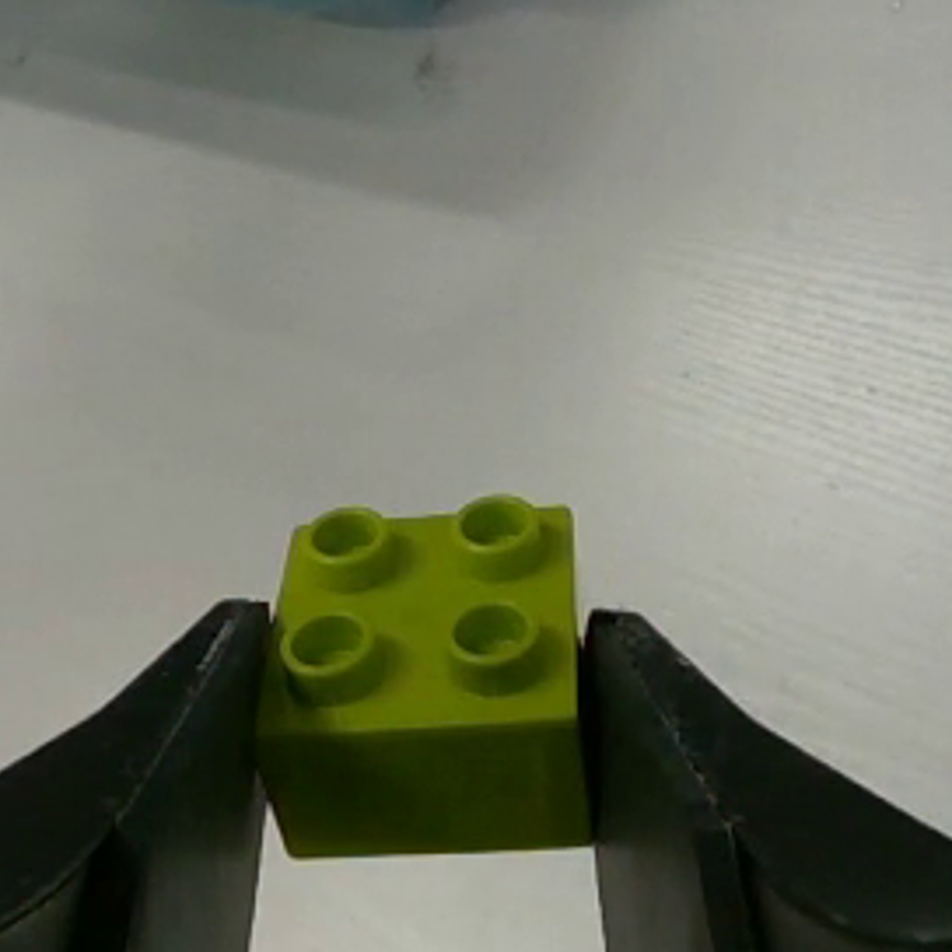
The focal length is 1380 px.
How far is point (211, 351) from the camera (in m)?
0.45
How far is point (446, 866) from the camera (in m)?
0.36
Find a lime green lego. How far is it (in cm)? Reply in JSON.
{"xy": [418, 708], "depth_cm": 13.0}
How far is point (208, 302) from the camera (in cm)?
45.2
